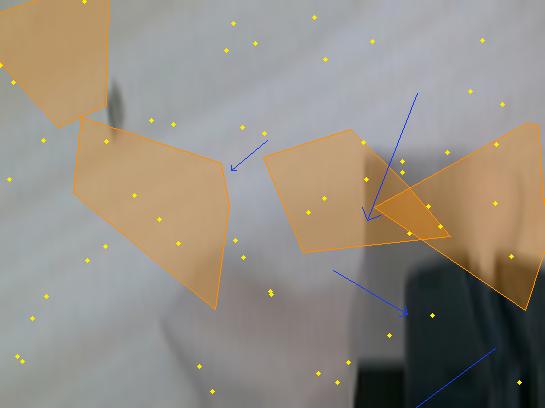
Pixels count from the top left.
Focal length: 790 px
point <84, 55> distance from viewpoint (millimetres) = 265
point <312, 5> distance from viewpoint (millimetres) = 255
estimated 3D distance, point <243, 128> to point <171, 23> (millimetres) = 42
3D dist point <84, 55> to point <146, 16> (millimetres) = 23
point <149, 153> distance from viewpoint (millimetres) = 253
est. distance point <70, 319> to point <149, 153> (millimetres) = 55
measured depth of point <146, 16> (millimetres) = 264
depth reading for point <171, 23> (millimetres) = 262
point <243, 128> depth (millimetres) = 250
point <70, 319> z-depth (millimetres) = 245
